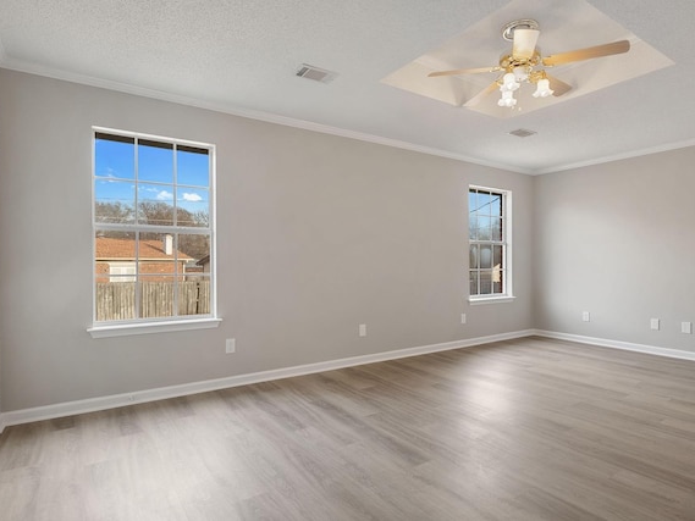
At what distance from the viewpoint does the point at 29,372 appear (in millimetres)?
3002

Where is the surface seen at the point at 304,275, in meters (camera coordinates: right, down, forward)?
(-0.43, 0.15, 4.15)

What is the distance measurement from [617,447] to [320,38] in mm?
3163

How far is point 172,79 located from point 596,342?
5889 millimetres

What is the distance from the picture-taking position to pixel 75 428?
285 cm

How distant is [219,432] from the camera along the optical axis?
2.76m

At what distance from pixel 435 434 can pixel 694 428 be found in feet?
5.93

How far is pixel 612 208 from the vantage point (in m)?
5.28

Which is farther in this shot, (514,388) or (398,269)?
(398,269)

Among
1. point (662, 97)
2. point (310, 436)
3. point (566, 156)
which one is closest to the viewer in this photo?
point (310, 436)

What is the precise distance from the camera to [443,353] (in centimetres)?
501

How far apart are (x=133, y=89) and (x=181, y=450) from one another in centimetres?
278

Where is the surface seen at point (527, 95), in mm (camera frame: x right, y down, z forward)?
(1700, -1559, 3745)

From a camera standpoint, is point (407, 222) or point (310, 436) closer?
point (310, 436)

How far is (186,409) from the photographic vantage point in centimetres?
319

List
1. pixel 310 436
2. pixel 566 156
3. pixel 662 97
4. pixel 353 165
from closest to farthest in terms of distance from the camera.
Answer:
1. pixel 310 436
2. pixel 662 97
3. pixel 353 165
4. pixel 566 156

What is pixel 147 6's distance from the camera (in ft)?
7.52

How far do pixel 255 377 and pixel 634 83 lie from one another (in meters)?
4.08

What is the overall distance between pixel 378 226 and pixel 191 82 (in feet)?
7.72

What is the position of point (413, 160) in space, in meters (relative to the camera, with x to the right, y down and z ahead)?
(0.82, -1.24, 4.95)

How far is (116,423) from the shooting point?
2.93m

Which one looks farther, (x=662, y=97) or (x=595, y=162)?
(x=595, y=162)

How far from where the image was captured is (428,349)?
5038 mm
